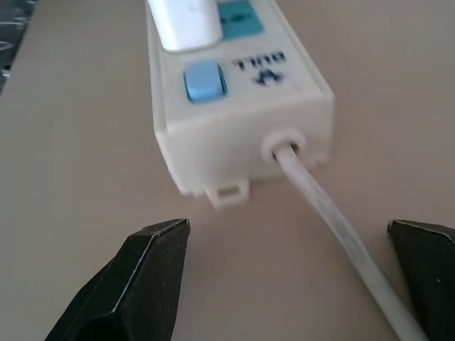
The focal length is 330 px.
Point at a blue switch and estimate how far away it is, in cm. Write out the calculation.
Location: (204, 81)
Opposite edges: (200, 61), (208, 101)
Span in the image = sqrt((208 - 200)**2 + (101 - 61)**2) = 41 px
Real span ~ 1.3 cm
Depth = focal length * real span / span in the image = 330 * 1.3 / 41 = 10.5 cm
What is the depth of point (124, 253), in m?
0.069
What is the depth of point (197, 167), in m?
0.110
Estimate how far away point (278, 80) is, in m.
0.110
